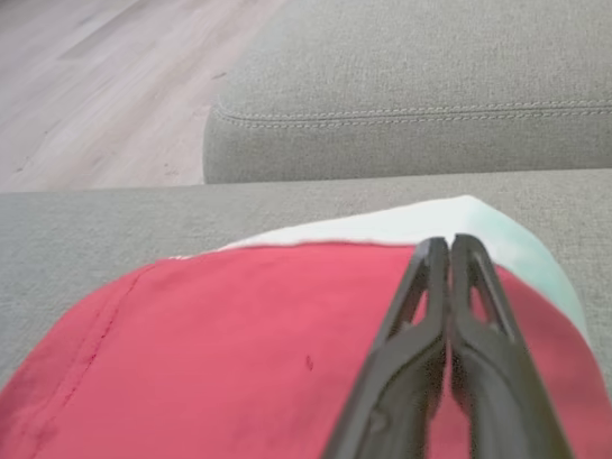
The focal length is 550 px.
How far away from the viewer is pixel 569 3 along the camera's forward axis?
1.365ft

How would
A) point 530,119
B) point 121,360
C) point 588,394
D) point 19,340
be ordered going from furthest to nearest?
point 530,119
point 19,340
point 121,360
point 588,394

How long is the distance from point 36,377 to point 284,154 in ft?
1.012

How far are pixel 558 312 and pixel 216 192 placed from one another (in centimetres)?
22.9

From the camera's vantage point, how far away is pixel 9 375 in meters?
0.240

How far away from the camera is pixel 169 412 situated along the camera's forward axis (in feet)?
0.461

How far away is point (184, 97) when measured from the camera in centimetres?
133.2

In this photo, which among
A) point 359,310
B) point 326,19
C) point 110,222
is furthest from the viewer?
point 326,19

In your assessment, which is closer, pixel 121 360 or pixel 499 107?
pixel 121 360

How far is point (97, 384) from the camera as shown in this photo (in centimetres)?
15.8

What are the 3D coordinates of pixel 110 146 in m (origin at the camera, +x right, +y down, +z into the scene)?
(-0.382, -0.169, 1.237)

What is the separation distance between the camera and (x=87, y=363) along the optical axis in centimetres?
16.9

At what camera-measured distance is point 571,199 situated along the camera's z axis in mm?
238

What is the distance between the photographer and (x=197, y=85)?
4.442 ft

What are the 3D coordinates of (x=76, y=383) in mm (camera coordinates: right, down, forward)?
(-58, 40, 165)

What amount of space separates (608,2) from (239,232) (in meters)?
0.355

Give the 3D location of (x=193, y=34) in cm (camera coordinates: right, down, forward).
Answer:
(-30.2, -54.4, 163.5)

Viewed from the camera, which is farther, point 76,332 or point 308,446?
point 76,332

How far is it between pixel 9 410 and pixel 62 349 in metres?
0.019

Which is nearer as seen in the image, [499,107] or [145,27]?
[499,107]

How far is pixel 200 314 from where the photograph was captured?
6.33 inches

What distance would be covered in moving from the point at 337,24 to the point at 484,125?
18.5cm

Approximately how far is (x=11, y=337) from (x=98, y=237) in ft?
0.222
